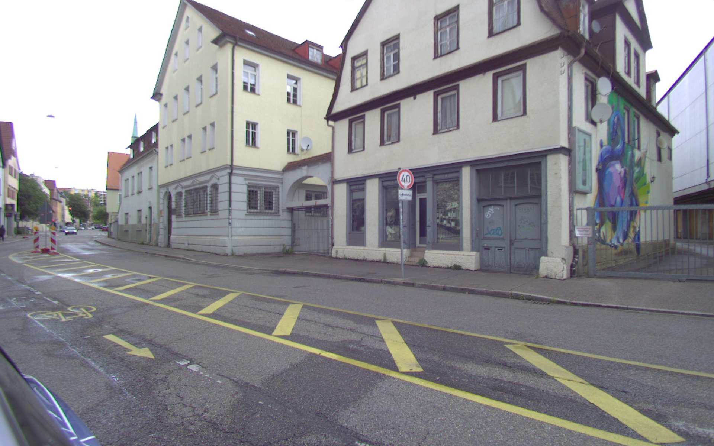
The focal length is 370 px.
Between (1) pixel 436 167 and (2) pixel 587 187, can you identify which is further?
(1) pixel 436 167

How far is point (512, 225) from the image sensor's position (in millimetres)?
11690

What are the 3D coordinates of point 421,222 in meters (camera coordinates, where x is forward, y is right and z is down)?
(14.82, 2.79, 0.02)

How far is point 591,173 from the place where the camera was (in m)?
11.6

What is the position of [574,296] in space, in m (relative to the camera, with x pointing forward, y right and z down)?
(8.30, 4.98, 1.63)

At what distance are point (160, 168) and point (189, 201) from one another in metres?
5.63

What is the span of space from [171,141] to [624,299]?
25953mm

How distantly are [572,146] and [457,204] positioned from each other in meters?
3.87

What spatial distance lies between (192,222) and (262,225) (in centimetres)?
532

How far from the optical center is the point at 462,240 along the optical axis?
12841 mm

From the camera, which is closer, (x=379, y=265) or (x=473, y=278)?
(x=473, y=278)

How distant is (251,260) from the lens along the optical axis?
17585 mm

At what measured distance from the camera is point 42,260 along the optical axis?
1738cm

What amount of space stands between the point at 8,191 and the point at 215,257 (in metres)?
45.0

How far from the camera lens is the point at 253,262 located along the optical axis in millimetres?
16678

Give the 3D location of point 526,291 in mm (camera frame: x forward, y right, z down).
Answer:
(8770, 4146, 1593)

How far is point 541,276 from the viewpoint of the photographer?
10637 millimetres

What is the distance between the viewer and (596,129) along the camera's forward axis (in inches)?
489

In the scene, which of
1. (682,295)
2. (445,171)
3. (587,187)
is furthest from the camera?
(445,171)

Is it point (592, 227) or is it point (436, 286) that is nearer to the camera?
point (436, 286)

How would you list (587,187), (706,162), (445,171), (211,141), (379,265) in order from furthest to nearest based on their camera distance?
1. (706,162)
2. (211,141)
3. (379,265)
4. (445,171)
5. (587,187)

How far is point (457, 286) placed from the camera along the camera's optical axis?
951 centimetres

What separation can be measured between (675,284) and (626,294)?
7.40 feet
